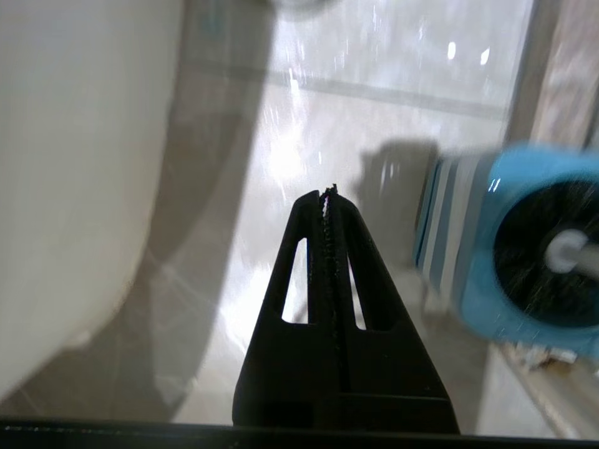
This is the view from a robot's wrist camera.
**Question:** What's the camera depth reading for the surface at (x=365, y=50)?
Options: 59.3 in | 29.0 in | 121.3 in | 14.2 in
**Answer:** 14.2 in

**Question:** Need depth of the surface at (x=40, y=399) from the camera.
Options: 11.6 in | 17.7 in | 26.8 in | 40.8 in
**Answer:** 17.7 in

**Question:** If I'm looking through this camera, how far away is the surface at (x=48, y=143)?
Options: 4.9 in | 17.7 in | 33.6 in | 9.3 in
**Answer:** 9.3 in

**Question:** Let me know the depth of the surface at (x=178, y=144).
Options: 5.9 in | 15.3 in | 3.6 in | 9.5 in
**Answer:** 15.3 in

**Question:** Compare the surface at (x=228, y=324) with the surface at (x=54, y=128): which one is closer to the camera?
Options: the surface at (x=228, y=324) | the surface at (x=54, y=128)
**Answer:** the surface at (x=54, y=128)

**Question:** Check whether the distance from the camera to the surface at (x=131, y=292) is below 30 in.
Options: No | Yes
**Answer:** Yes

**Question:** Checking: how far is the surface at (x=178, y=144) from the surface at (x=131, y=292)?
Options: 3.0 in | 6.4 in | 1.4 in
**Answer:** 6.4 in

